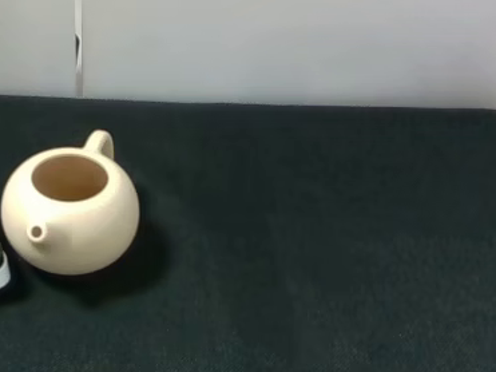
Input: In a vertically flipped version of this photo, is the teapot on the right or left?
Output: left
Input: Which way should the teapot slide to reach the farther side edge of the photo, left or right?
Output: right
